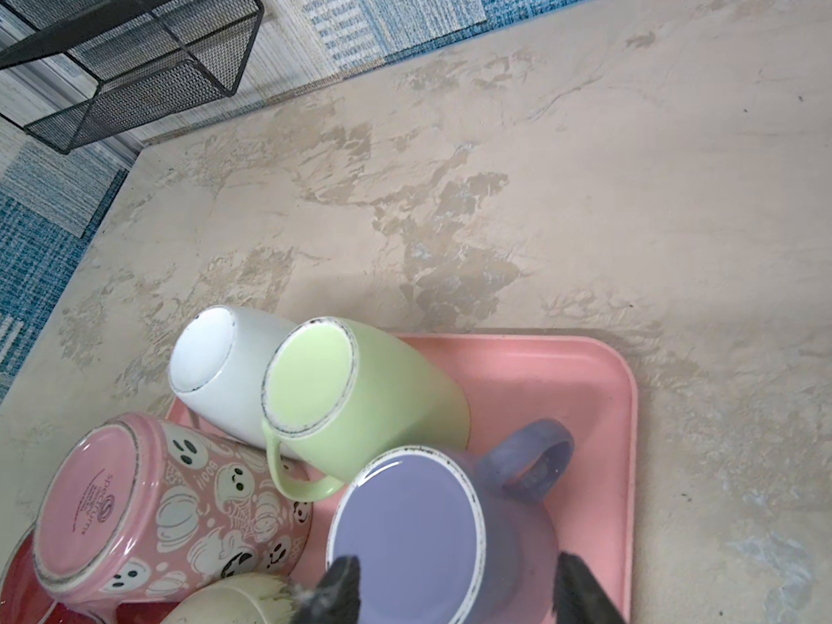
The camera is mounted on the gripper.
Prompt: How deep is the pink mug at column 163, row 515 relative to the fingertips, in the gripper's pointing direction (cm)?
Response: 9.5 centimetres

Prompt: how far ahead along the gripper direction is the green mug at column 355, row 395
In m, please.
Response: 0.105 metres

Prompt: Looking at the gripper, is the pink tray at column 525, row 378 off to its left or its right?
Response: right

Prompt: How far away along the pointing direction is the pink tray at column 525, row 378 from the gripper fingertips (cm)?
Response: 17.6 centimetres

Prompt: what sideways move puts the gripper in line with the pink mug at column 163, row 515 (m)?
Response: left by 0.139 metres

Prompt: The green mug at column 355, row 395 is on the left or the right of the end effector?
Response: left

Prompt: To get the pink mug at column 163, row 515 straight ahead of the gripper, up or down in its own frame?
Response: down

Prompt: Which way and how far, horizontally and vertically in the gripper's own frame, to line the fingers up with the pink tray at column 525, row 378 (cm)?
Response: right by 4.5 centimetres, down by 6.4 centimetres

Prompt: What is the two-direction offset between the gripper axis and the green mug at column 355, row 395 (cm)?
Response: left by 4.3 centimetres, down by 2.7 centimetres

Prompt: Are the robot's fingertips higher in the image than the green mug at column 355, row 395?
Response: no

